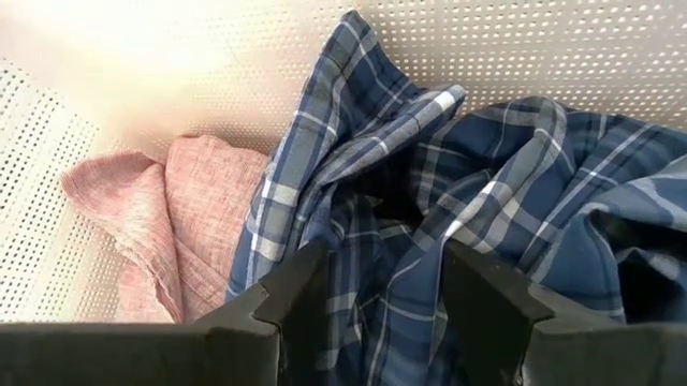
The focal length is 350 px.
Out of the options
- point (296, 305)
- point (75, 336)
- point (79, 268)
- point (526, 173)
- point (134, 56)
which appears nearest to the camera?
point (75, 336)

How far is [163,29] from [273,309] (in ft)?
0.464

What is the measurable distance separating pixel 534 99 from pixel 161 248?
0.194 m

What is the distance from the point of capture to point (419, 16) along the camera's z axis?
0.412 feet

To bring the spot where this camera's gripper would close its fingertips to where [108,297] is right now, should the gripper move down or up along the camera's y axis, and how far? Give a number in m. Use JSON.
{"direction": "down", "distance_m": 0.053}

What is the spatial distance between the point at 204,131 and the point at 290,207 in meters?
0.139

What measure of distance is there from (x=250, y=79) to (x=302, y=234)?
0.316ft

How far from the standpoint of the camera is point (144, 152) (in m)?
0.237

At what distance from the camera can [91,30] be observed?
0.497 feet

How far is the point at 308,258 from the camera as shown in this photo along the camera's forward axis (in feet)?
0.285

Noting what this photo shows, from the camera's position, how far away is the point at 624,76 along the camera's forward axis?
0.132 m

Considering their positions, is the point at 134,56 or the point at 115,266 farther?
the point at 115,266

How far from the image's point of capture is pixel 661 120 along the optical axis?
0.148 m

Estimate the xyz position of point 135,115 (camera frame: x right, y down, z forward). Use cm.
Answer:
(-12.9, -4.9, 21.0)

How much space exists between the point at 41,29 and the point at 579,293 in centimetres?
23.1

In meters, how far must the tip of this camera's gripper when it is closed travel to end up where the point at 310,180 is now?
0.033

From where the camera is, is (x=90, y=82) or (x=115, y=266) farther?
(x=115, y=266)

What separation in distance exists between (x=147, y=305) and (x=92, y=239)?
3.34 inches

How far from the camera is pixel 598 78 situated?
135 millimetres

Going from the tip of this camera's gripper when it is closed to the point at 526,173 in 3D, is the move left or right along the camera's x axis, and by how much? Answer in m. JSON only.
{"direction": "right", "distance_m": 0.049}

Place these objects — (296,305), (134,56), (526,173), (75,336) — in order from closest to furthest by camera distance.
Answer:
(75,336)
(296,305)
(526,173)
(134,56)

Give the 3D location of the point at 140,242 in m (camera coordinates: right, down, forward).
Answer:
(-0.111, 0.025, 0.184)

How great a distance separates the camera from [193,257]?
7.40 inches

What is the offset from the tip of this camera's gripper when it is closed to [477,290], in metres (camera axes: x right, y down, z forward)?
(0.020, 0.004, -0.028)

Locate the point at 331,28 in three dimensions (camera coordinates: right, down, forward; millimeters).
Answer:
(-7, -65, 135)

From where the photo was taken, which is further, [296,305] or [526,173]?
[526,173]

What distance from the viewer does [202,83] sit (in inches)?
6.93
